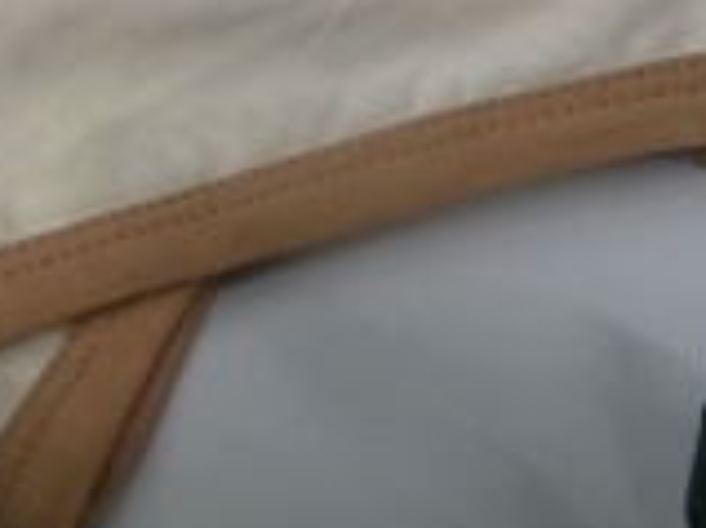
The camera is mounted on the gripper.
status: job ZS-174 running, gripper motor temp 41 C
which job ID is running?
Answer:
The running job is ZS-174.
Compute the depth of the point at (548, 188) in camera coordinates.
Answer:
13.9 cm
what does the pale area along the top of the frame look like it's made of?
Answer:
It looks like soft fabric.
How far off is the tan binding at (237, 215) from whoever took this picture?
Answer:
12.6 cm
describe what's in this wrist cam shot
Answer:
A blurry close-up of cream fabric edged with stitched tan strips, lying over a plain pale grey surface, with a bit of something dark at the right edge.
